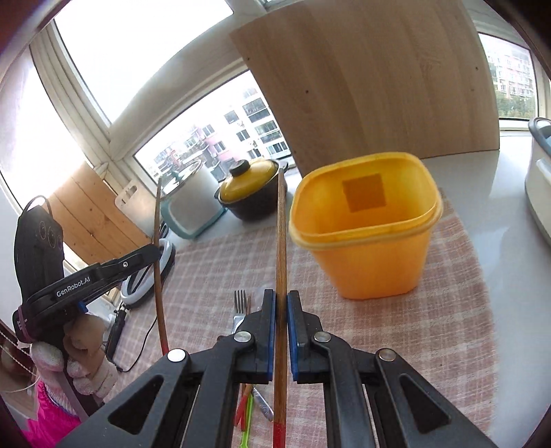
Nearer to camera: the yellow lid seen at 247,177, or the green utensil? green utensil
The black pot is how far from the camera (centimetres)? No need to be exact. 45
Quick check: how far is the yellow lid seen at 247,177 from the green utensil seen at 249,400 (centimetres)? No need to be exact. 41
